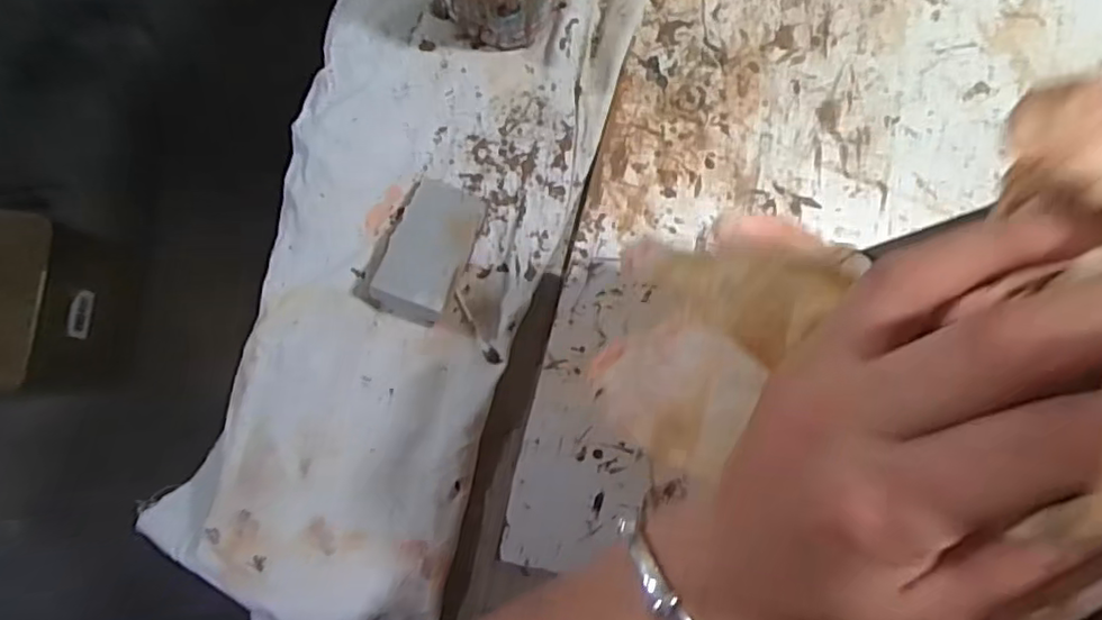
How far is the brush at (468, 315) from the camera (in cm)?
37.5
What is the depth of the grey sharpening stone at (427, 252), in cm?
36.8
